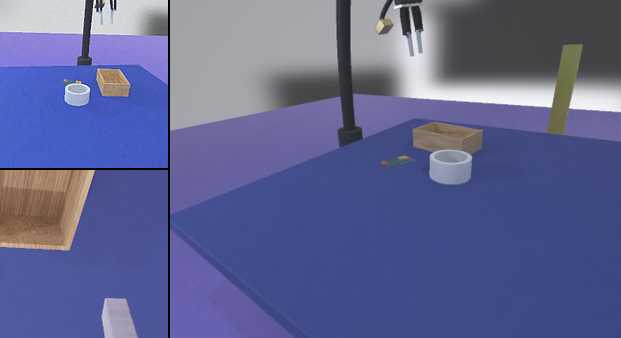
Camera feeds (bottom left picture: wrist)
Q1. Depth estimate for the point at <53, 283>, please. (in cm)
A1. Approx. 52 centimeters

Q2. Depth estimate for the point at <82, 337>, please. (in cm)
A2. Approx. 65 centimeters

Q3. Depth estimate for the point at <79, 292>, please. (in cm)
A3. Approx. 55 centimeters

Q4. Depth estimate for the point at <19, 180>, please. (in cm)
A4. Approx. 37 centimeters

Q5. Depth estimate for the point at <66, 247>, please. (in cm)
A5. Approx. 39 centimeters

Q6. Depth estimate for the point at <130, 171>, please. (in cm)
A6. Approx. 40 centimeters

